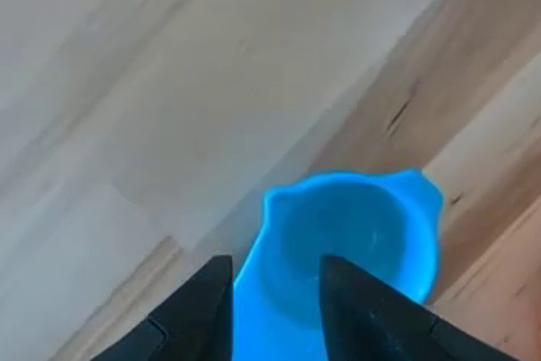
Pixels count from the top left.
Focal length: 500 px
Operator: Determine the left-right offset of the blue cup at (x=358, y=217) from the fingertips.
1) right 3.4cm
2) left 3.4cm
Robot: 1
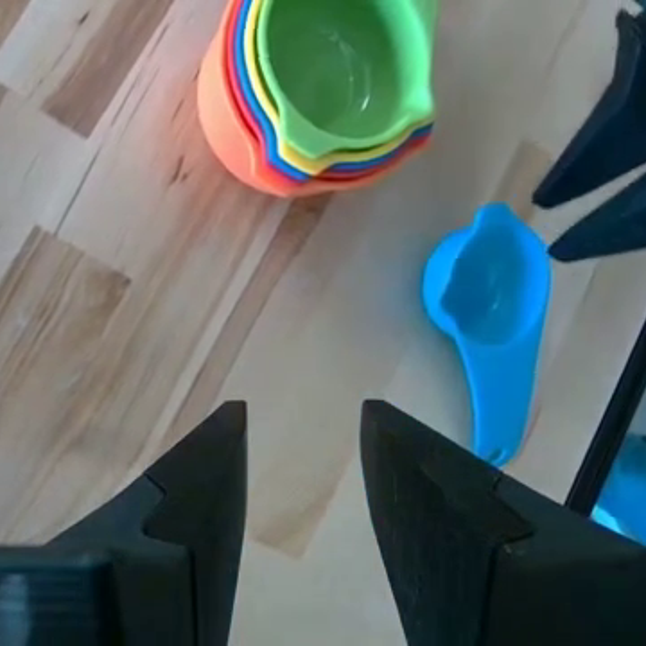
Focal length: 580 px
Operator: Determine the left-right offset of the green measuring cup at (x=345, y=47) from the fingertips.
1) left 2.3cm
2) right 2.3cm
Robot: 2
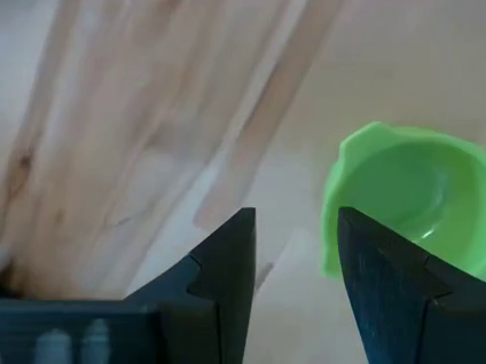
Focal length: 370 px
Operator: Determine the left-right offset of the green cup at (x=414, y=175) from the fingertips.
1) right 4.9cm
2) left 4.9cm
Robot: 1
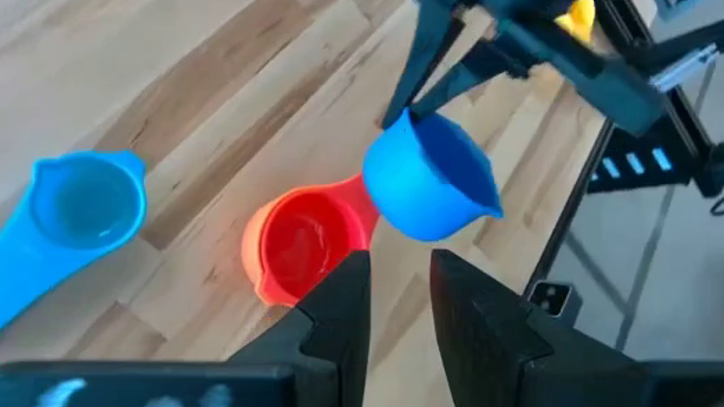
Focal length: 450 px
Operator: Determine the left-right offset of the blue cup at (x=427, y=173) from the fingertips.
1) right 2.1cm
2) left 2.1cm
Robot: 1
